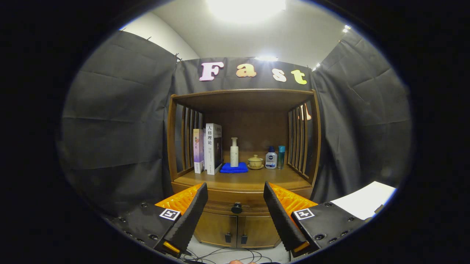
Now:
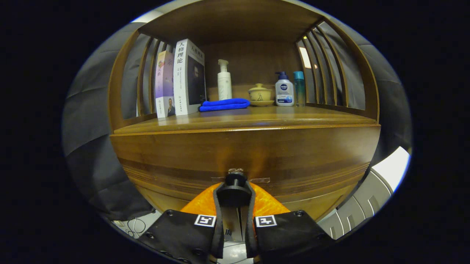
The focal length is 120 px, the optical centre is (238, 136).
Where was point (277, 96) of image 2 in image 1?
[266, 163]
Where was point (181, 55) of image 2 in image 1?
[210, 138]
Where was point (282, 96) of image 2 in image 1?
[269, 163]
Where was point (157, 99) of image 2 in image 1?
[195, 162]
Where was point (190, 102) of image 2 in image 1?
[215, 167]
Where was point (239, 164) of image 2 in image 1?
[239, 203]
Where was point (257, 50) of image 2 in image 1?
[258, 124]
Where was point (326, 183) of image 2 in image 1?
hidden
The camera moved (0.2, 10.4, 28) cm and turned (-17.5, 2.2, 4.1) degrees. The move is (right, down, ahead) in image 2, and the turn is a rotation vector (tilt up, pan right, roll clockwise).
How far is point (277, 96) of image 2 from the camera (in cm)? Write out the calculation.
Match in image 1: (266, 163)
Lens distortion: too large to triangulate
Estimated depth ~ 35.3 cm
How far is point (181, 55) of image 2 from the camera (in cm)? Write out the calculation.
Match in image 1: (210, 138)
Lens distortion: too large to triangulate
Estimated depth ~ 21.4 cm
